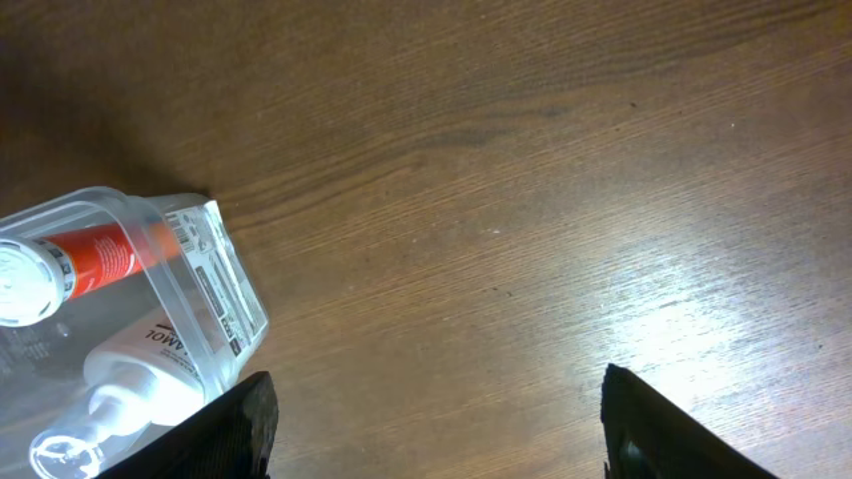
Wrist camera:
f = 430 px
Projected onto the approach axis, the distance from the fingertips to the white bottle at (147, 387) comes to 86 mm.
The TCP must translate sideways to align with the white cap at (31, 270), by 146 mm left.
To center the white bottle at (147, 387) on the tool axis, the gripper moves 134 mm left and 81 mm down.
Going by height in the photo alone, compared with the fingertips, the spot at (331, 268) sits higher.
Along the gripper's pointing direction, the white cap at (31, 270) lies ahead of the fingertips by 67 mm.
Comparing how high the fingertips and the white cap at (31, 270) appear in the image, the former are lower.
